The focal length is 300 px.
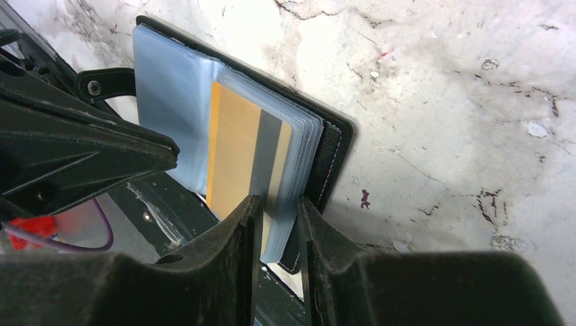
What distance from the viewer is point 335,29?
11.2 cm

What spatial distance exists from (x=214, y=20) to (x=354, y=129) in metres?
0.093

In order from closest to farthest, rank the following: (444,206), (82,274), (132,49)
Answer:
(82,274), (444,206), (132,49)

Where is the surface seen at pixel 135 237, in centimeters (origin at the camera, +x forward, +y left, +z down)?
(34.3, 18.1, 8.5)

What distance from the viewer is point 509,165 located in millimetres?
92

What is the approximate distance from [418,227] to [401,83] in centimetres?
5.7

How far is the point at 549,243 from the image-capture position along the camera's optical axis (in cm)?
9.2

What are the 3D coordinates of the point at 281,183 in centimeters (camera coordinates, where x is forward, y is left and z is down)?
(14.2, 0.4, 0.9)

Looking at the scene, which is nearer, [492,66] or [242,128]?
[492,66]

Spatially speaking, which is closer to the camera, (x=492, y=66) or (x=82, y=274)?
(x=82, y=274)

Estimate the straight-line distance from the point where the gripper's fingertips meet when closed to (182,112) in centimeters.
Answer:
8.6

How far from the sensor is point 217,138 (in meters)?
0.165

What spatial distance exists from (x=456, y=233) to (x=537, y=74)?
0.059 m

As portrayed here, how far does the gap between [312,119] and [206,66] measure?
7.0 centimetres

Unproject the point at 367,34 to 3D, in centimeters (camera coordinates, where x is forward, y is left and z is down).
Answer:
(10.6, -2.8, -4.7)

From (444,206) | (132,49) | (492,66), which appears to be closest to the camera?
(492,66)

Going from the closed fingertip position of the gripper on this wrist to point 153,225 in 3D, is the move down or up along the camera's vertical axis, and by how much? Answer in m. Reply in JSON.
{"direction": "down", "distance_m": 0.042}

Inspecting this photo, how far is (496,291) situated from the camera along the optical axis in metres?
0.031

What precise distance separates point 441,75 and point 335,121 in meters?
0.043

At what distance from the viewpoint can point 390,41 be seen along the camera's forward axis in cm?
10.1

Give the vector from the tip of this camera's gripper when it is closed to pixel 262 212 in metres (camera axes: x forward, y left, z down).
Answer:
(0.000, 0.009, 0.005)

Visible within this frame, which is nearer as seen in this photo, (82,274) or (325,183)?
(82,274)

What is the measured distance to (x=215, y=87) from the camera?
15.2 centimetres

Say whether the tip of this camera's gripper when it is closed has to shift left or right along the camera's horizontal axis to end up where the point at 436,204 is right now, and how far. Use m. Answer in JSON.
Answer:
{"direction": "right", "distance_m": 0.061}

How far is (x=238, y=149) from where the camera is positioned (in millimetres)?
155

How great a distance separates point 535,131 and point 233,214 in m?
0.102

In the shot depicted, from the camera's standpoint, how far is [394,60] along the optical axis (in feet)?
0.337
